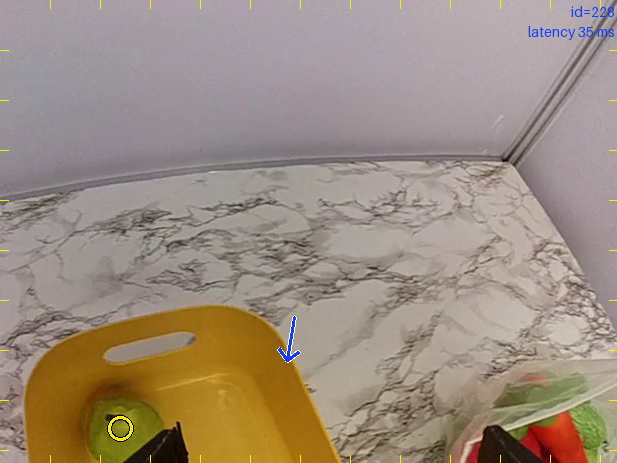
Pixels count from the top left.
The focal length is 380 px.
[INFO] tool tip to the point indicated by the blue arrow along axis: 15.6 cm
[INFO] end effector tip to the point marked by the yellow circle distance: 22.2 cm
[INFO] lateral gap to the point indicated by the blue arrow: left 3.2 cm
